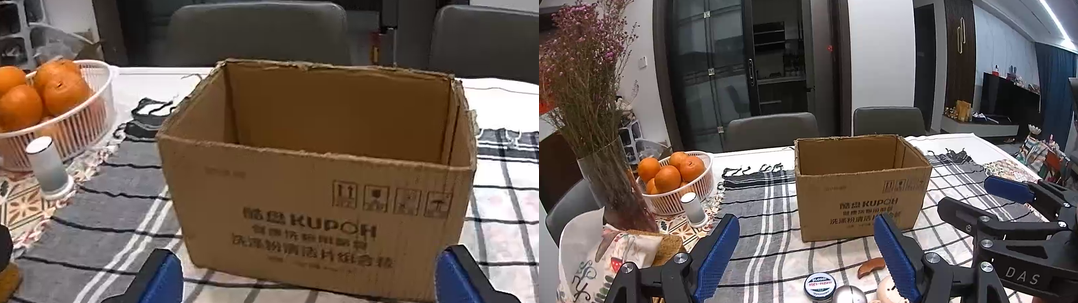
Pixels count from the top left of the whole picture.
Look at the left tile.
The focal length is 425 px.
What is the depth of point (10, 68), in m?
0.576
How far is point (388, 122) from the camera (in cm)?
41.1
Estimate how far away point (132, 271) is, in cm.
38.1
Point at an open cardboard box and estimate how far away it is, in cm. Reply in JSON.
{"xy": [321, 191], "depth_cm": 28.7}
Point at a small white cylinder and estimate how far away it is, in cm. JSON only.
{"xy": [48, 166], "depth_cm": 45.8}
